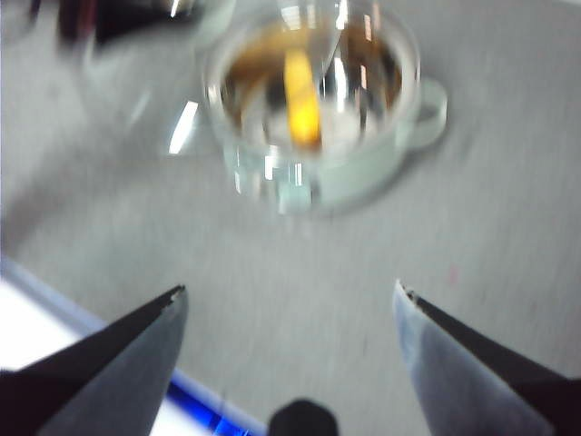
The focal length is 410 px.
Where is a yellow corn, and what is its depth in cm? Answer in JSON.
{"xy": [301, 95], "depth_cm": 49.9}
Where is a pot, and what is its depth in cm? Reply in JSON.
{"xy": [340, 167], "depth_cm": 41.7}
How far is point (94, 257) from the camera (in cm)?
52.7
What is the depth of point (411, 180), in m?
0.531
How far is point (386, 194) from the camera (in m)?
0.526
